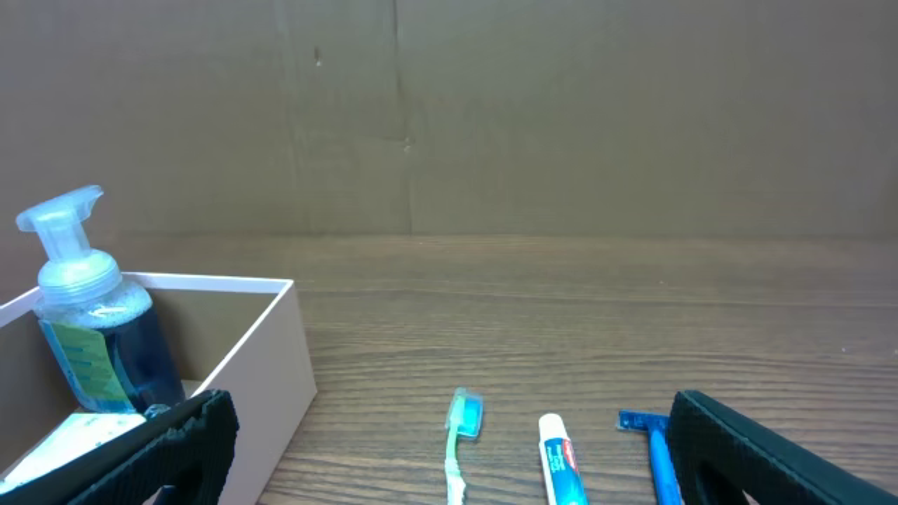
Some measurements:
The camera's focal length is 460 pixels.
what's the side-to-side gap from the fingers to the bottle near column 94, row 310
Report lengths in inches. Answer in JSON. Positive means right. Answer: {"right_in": -9.1}
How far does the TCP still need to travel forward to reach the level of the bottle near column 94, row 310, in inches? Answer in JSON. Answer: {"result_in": 7.0}
